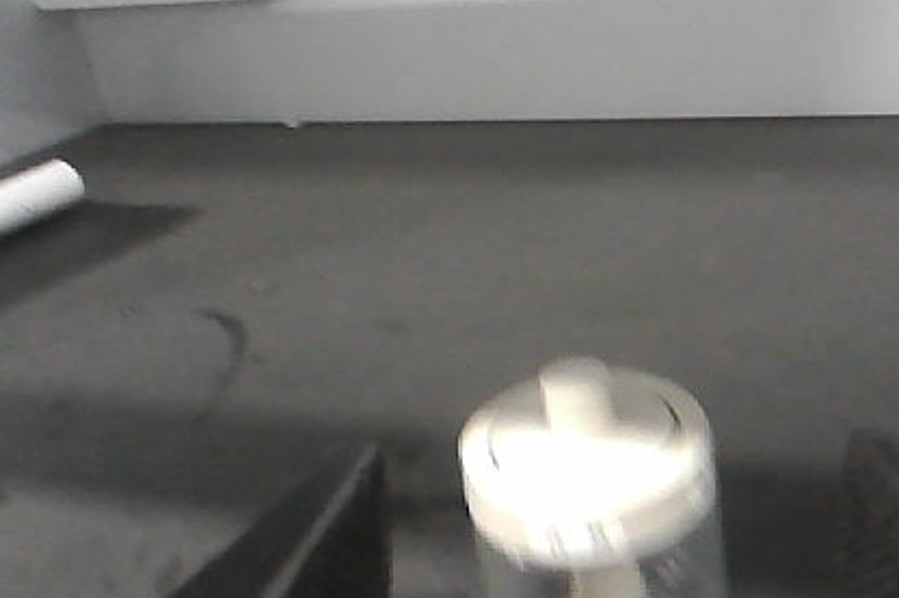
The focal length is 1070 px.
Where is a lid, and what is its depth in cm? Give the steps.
Pixel: (588, 471)
Endpoints: (462, 473), (710, 451)
Span in the image = sqrt((710 - 462)^2 + (473 - 451)^2) = 249 px
Physical span ≈ 8.0 cm
Depth = focal length * physical span / span in the image = 1070 * 8.0 / 249 = 34.4 cm
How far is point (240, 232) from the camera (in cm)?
82.0
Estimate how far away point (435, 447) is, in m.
0.505
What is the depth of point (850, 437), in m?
0.481
